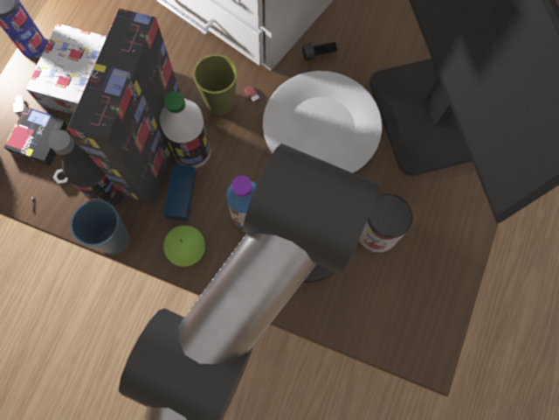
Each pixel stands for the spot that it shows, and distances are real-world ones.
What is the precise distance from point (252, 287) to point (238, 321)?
0.039 metres

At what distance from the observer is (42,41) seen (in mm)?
1031

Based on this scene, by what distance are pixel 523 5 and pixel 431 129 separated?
373 millimetres

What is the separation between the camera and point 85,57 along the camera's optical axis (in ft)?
3.225

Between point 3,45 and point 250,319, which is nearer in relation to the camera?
point 250,319

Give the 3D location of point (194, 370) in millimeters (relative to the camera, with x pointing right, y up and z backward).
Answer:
(-86, -163, -550)

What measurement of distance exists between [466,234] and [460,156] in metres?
0.145

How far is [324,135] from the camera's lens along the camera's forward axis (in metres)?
1.009

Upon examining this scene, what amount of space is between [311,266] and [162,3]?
0.684m

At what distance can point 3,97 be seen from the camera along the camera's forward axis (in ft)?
3.362

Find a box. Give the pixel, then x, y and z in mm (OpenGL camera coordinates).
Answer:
[127, 106], at (-206, 140, -736)

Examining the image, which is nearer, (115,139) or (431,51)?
(115,139)

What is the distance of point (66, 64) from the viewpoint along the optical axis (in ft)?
3.209

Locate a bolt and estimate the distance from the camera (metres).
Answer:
(317, 50), 1.039 metres

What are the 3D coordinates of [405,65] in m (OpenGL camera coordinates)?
(0.244, 0.279, -1.048)

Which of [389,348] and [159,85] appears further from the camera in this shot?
[389,348]

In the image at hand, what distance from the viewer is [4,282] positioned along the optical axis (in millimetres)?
1579

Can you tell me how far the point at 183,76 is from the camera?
3.425 feet

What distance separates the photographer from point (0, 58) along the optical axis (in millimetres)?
1789
